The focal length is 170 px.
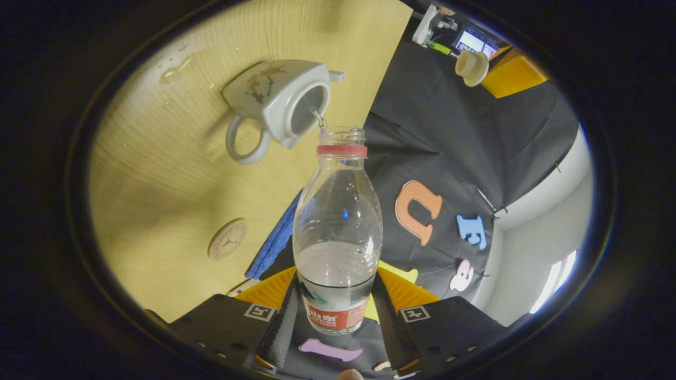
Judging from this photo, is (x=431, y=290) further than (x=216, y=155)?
Yes

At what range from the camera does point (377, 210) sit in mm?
103

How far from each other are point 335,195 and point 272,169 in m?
0.255

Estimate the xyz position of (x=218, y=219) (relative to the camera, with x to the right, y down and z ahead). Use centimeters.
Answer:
(-19.3, 4.5, 21.8)

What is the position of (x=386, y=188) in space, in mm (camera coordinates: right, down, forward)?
(226, -35, 804)

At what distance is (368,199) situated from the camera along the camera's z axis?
0.099 metres

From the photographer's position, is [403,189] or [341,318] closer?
[341,318]

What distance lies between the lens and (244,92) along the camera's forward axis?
8.6cm

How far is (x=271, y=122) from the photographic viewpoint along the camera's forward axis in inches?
3.77

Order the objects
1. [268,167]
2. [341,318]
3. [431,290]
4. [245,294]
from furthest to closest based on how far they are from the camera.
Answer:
[431,290] → [268,167] → [341,318] → [245,294]

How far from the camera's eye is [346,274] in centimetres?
9.2

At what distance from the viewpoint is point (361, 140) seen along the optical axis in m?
0.100

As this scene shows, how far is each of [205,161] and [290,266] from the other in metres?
0.566

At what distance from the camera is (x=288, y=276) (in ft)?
0.367

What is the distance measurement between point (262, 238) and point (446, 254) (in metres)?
0.944

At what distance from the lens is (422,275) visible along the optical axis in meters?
0.700

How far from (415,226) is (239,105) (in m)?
0.875

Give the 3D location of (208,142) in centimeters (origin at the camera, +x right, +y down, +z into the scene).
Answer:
(-13.2, -5.9, 12.6)

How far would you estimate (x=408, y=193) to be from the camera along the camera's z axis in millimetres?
834

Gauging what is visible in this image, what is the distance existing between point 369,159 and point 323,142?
2.570ft

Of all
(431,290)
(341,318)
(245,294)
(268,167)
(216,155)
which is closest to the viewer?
(245,294)

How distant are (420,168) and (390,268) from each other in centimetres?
66.0

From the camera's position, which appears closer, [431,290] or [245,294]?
[245,294]
